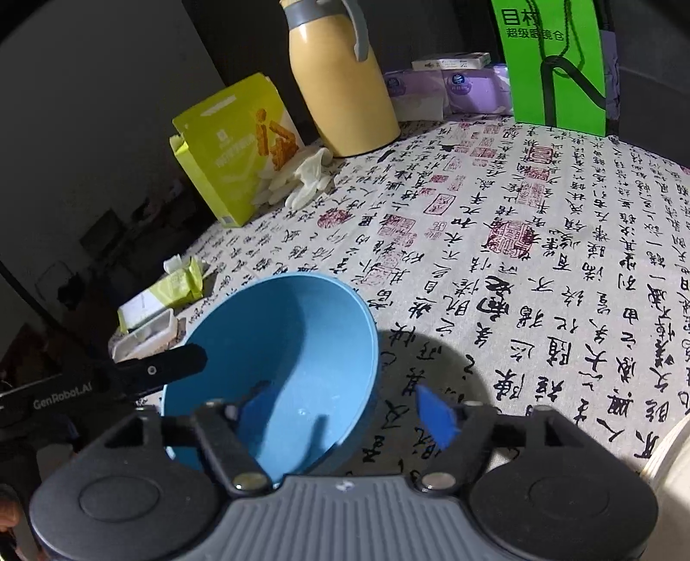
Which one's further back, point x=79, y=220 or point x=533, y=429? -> point x=79, y=220
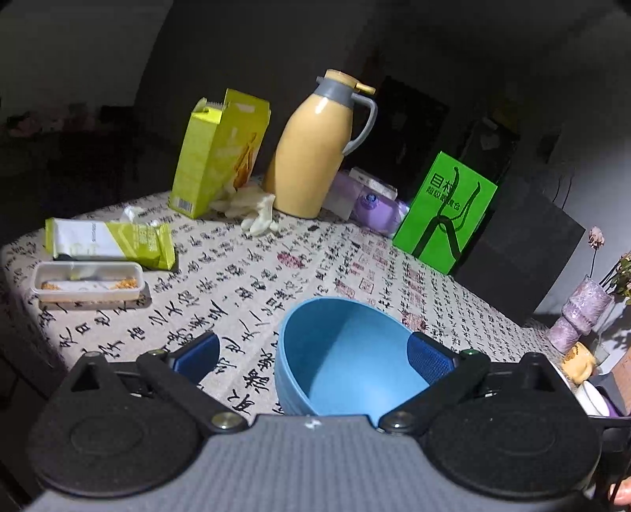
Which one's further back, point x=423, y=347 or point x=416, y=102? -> point x=416, y=102
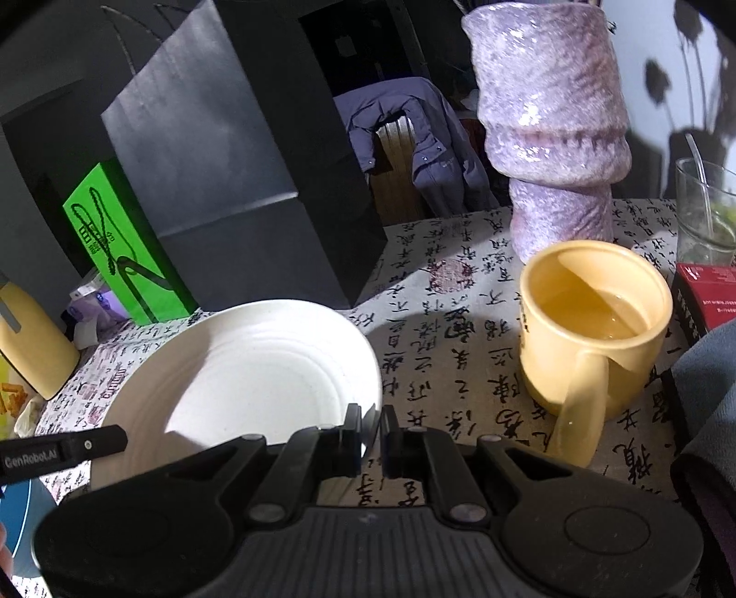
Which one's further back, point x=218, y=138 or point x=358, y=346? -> point x=218, y=138
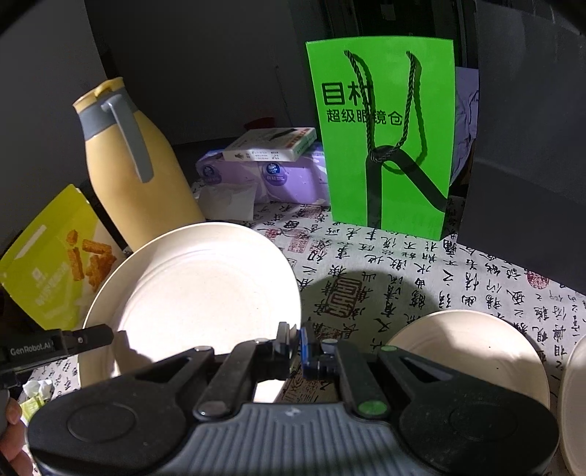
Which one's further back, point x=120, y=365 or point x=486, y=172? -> point x=486, y=172
